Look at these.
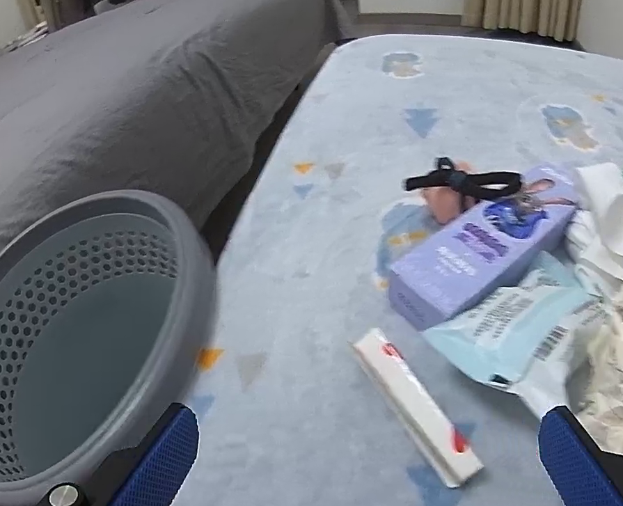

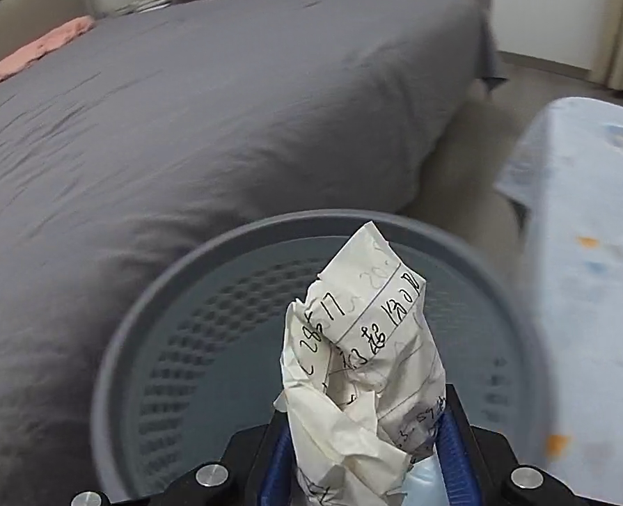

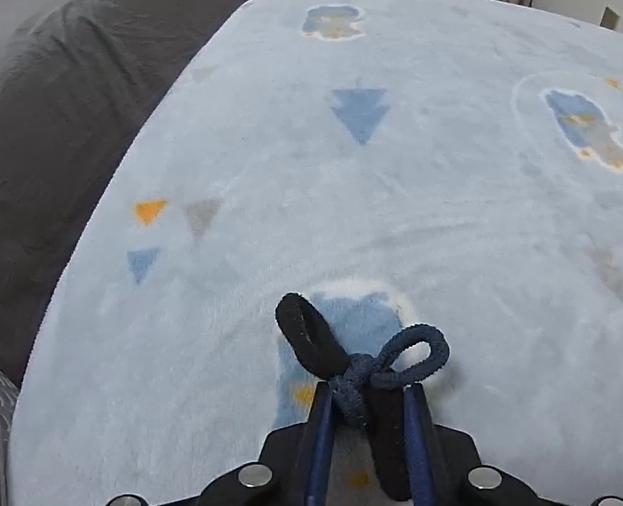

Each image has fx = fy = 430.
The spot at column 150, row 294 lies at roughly 15.6 cm from the camera.
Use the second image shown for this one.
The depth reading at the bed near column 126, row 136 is 46.0 cm.
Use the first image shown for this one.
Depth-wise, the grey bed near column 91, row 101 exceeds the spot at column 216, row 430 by 32.4 cm.
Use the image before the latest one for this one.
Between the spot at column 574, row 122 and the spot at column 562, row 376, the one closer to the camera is the spot at column 562, row 376.
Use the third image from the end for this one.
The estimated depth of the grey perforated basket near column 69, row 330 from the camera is 39.0 cm.
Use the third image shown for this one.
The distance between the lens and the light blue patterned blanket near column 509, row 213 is 17.4 cm.
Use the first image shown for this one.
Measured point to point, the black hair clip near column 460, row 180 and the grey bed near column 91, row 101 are 52.2 cm apart.
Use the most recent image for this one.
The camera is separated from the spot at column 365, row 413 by 11.3 cm.
